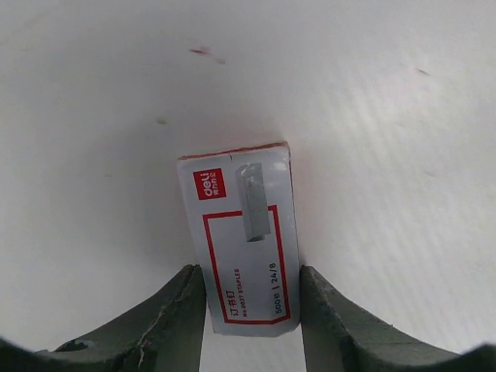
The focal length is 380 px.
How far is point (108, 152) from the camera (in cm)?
13.9
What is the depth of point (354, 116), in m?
0.130
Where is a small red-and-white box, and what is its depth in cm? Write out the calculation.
Pixel: (243, 232)
Opposite edges: (232, 151), (258, 336)
Size in the image = √((258 − 232)² + (336 − 151)²) = 187 px
True size ≈ 6.8 cm
Depth = focal length × true size / size in the image = 380 × 6.8 / 187 = 13.8 cm
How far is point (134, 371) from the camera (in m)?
0.061
